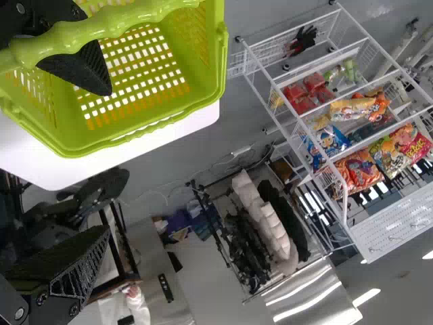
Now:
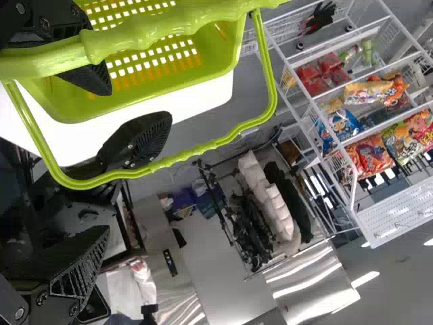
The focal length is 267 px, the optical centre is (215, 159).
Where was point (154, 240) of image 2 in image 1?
[149, 265]
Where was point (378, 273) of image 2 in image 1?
[379, 291]
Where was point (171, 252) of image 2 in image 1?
[166, 276]
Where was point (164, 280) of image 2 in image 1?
[159, 307]
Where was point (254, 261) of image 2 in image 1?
[251, 282]
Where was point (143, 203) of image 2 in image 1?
[137, 227]
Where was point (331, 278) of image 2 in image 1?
[332, 298]
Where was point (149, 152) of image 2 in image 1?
moved
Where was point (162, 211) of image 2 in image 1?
[157, 234]
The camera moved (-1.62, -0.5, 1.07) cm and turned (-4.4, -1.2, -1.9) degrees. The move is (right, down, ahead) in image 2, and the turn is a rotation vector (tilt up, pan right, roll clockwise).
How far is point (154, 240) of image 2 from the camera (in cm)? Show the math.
Match in image 1: (149, 265)
Lens distortion: small
Corrected for the turn = (149, 265) rotated by (4.4, 1.2, 1.9) degrees = (154, 239)
Disparity in y = 239 - 240 = -1 px, too small to triangulate
Depth: about 369.2 cm
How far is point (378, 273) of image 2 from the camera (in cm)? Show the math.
Match in image 1: (379, 291)
Lens distortion: small
Corrected for the turn = (379, 291) rotated by (4.4, 1.2, 1.9) degrees = (377, 273)
Disparity in x = 377 - 378 = -1 px, too small to triangulate
Depth: about 479.3 cm
